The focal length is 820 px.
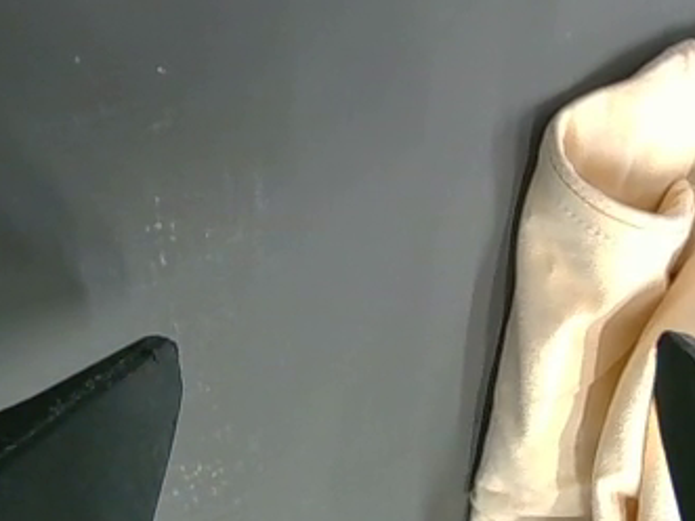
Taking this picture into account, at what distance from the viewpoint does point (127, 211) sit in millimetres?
154

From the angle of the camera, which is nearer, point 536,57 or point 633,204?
point 536,57

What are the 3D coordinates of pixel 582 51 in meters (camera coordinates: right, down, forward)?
(0.062, -0.055, 0.211)

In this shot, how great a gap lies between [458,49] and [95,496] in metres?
0.122

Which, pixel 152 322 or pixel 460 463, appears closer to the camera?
pixel 152 322

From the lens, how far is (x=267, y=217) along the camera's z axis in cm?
17.5

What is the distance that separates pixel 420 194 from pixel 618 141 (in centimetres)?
6.4

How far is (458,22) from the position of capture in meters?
0.180

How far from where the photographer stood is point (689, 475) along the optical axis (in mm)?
127

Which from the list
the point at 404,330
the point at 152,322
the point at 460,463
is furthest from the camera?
the point at 460,463

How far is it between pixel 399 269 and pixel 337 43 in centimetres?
6.6

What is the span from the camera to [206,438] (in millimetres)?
196

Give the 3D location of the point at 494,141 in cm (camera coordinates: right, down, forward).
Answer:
(3.8, -3.0, 20.7)

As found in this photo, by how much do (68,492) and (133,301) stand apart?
6.3 cm

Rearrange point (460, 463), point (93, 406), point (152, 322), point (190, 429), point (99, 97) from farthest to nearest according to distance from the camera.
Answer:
point (460, 463) → point (190, 429) → point (152, 322) → point (99, 97) → point (93, 406)

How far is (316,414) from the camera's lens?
0.710 ft

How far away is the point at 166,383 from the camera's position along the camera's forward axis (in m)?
0.146

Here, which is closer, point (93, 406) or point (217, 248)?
point (93, 406)

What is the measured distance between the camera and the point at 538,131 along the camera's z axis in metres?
0.217

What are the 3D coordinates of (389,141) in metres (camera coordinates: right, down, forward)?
(0.010, -0.027, 0.185)

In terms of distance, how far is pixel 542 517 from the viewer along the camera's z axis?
269 millimetres

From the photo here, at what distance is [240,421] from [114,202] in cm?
7.1

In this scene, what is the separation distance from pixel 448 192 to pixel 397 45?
45 millimetres
